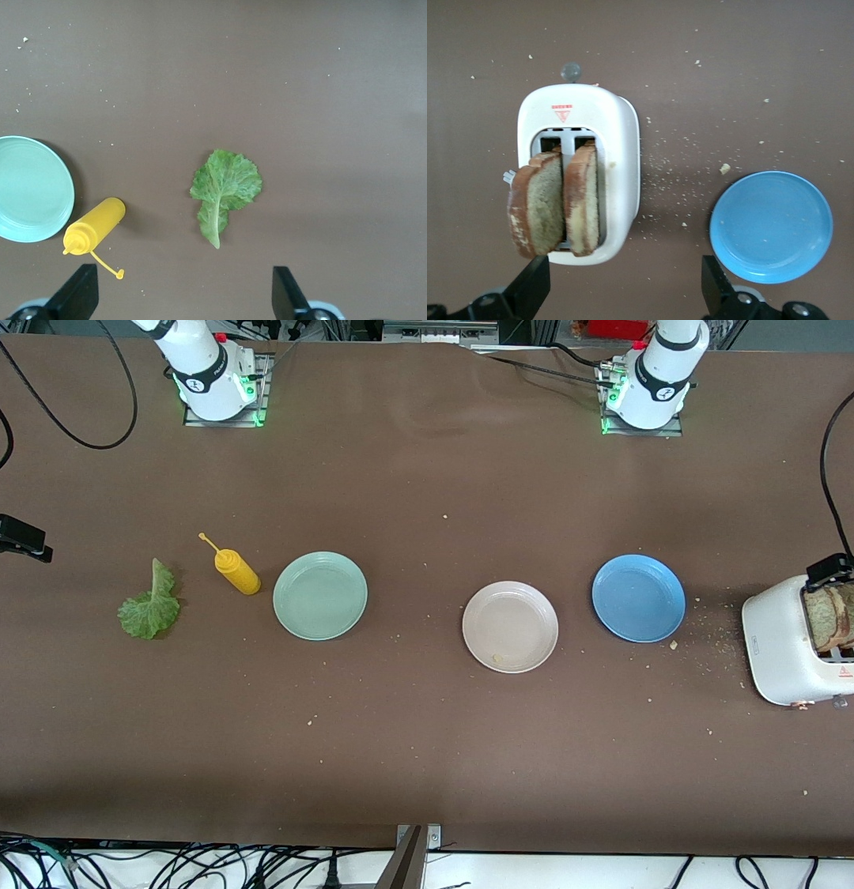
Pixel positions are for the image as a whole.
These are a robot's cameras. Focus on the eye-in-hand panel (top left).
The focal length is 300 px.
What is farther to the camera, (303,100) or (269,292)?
(269,292)

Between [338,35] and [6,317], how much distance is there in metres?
0.83

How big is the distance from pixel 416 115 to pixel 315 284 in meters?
0.36

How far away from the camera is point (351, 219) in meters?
0.55

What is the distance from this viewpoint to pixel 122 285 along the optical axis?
1.899 ft

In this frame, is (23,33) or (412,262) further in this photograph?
(412,262)

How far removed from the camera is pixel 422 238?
0.56m

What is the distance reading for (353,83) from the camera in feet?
1.68

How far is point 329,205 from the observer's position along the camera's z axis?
0.55 metres

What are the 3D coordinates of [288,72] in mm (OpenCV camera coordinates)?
(126, -149, 508)

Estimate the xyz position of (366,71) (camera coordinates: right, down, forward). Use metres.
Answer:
(0.259, -0.150, 0.507)

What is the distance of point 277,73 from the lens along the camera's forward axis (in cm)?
50.8

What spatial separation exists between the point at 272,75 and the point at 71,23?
35.1 cm

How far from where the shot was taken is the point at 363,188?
54.2cm

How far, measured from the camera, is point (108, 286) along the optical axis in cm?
57.9

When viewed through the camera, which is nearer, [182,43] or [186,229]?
[182,43]

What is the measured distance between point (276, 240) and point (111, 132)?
0.36m
